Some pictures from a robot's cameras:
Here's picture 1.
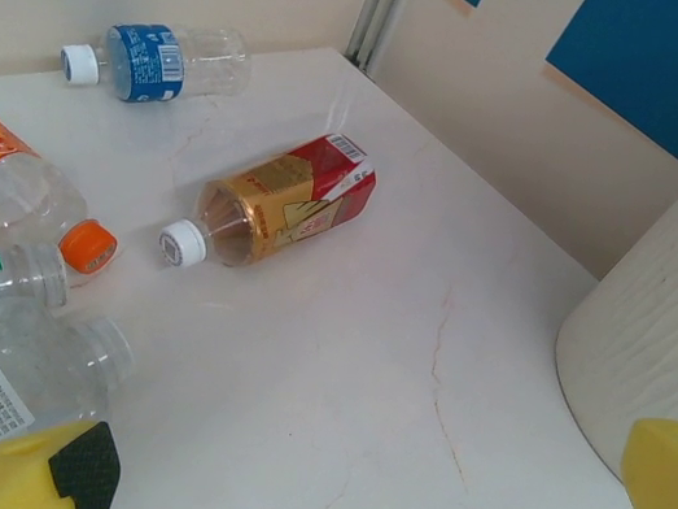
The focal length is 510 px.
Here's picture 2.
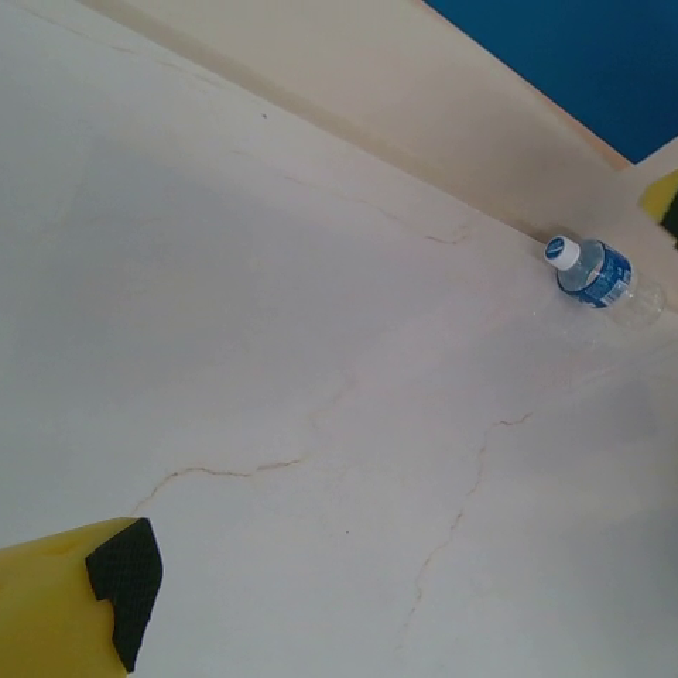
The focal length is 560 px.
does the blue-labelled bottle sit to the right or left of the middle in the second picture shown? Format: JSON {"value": "right"}
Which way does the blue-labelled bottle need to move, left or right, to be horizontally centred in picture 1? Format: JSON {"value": "right"}
